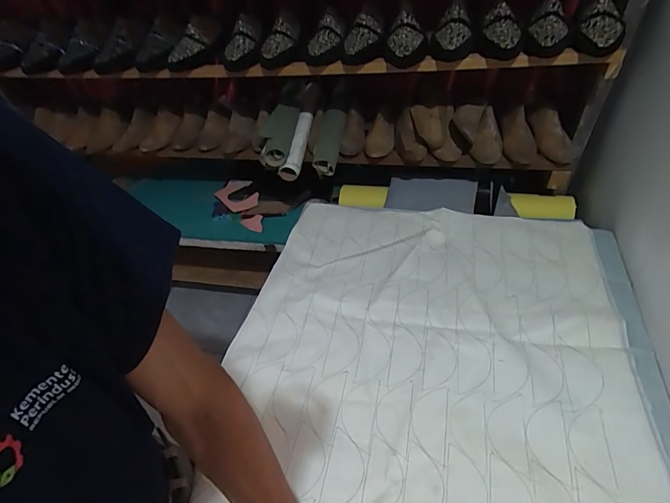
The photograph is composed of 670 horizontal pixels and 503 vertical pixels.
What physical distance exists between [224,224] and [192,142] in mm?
252

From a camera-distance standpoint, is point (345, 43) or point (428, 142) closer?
point (345, 43)

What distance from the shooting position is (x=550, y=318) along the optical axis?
0.719 metres

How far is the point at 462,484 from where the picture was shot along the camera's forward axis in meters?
0.551

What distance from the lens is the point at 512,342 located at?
687 millimetres

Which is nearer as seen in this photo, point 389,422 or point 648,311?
point 389,422

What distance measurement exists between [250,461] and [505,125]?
951 mm

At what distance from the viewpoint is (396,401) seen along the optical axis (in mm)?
634

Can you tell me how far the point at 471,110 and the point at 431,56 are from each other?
0.243 metres

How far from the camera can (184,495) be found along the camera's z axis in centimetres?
47.4

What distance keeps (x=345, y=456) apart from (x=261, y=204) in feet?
2.722

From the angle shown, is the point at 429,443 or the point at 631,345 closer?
the point at 429,443

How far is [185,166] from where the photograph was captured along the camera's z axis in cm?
138.4

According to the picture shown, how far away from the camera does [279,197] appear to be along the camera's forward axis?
4.312 ft

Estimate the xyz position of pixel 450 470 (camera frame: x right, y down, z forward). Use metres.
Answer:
(0.166, 0.313, 0.565)

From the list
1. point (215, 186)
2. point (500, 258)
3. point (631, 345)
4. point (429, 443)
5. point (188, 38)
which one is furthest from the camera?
point (215, 186)

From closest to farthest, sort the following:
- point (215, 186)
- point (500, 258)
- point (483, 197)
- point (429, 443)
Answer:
1. point (429, 443)
2. point (500, 258)
3. point (483, 197)
4. point (215, 186)

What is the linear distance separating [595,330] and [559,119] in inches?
22.11

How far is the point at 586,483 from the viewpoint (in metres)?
0.539

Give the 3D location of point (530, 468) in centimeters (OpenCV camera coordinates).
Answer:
(27.4, 30.4, 55.3)

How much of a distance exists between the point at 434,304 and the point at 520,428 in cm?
25.0

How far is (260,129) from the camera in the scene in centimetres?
112.6

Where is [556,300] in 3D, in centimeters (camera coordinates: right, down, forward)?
(41.7, 9.3, 74.2)
